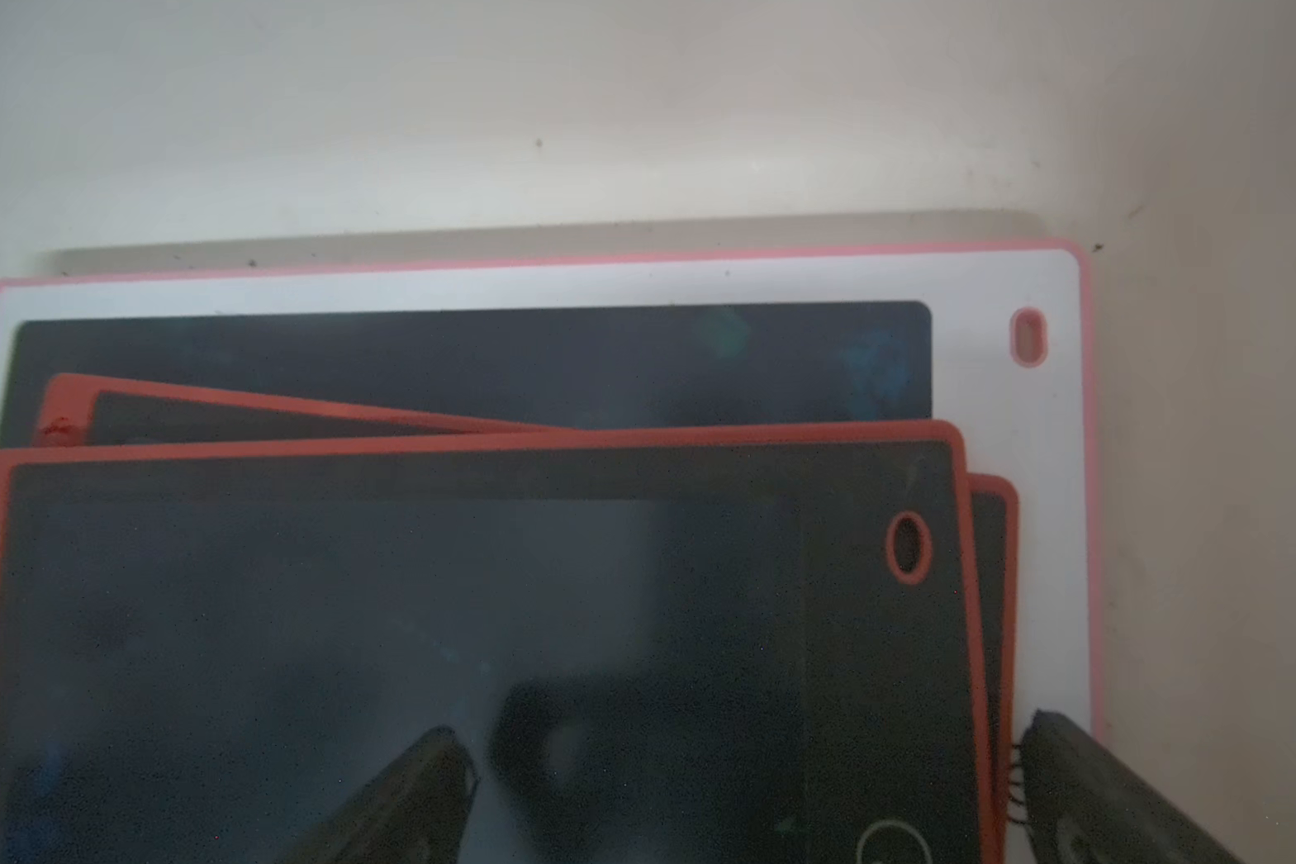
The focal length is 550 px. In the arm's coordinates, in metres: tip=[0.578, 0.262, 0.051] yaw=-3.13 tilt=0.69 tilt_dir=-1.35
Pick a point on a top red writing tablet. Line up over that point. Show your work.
Top red writing tablet: at (477, 593)
Where the gripper would land: (699, 732)
Offset right in the image ≈ -0.045 m
Offset up in the image ≈ 0.023 m
Image right, in the arm's axes = (cos(yaw), sin(yaw)) = (cos(-3.13), sin(-3.13)) = (-1.000, -0.012)
Image up, in the arm's axes = (-sin(yaw), cos(yaw)) = (0.012, -1.000)
Move = offset right × image right + offset up × image up = -0.045 × (-1.000, -0.012) + 0.023 × (0.012, -1.000) = (0.045, -0.022) m
Target = tip + move = (0.578, 0.262) + (0.045, -0.022) = (0.623, 0.240) m
Distance to move = √(0.045² + (-0.022)²) = 0.050 m
Already lined up (within 0.02 m)? 0.050 ≥ 0.02, so no
